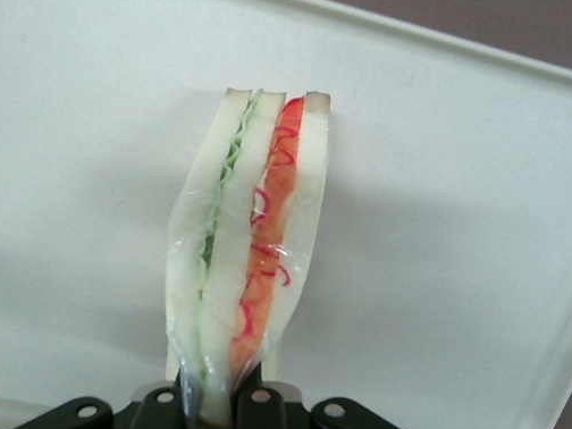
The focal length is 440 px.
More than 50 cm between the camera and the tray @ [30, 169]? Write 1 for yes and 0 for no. 0
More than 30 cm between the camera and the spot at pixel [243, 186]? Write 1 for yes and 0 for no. 0
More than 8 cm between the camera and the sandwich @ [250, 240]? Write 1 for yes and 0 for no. 1
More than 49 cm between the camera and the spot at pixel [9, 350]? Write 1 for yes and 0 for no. 0
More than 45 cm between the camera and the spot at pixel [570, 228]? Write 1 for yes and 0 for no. 0
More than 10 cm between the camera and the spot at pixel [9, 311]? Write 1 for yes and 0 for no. 1
